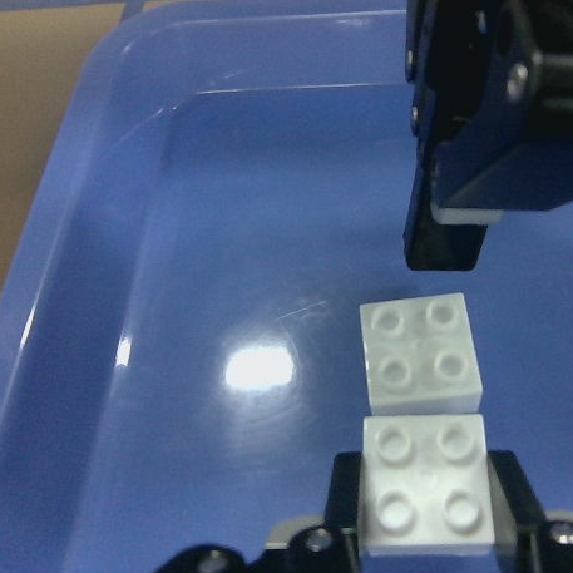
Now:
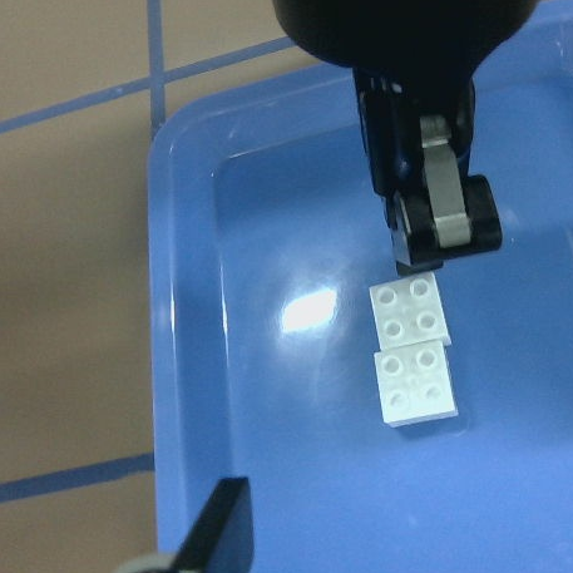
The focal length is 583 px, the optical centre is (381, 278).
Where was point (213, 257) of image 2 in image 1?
[140, 213]
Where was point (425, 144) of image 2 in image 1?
moved
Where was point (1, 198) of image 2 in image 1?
out of view
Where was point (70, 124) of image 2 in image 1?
[9, 23]
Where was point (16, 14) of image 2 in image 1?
out of view
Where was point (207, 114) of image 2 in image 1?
[185, 21]
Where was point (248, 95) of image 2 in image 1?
[248, 9]
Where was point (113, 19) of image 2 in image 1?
out of view
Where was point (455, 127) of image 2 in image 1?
moved
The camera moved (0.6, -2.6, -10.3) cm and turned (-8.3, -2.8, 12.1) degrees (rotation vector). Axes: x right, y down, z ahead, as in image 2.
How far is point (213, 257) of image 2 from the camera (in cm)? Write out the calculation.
Same point in image 1: (140, 213)
Lens distortion: small
Without the rotation = (140, 213) rotated by (8.3, 2.8, -12.1) degrees = (151, 178)
Shift in y = 178 − 257 = -79 px
Pixels from centre = 178 − 278 = -100 px
Depth = (focal length × move down − pixels from centre × move ahead) ÷ shift = (583 × (-2.6) − (-100) × (-10.3)) ÷ (-79) = (-1515.8 − 1030) ÷ (-79) = -2545.8 ÷ (-79) = 32.2 cm
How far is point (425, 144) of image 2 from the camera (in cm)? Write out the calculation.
Same point in image 1: it moved, so can't triangulate
Depth by eye ≈ 16.6 cm
